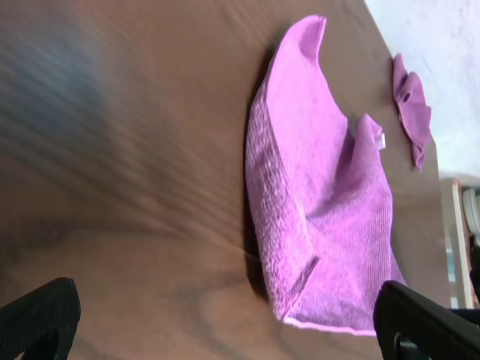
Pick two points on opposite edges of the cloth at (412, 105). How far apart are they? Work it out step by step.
True size ≈ 21.3 cm
Endpoints: (397, 55), (425, 146)
Size in the image = √((425 − 397)² + (146 − 55)²) = 95 px
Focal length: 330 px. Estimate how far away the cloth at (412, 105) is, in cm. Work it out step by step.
Distance = focal length × true size ÷ size in the image = 330 × 21.3 ÷ 95 = 74.0 cm
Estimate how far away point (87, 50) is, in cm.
17.3
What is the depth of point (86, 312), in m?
0.156
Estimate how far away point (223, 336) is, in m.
0.220
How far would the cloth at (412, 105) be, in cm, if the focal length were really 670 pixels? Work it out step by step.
Distance = focal length × true size ÷ size in the image = 670 × 21.3 ÷ 95 = 150.2 cm
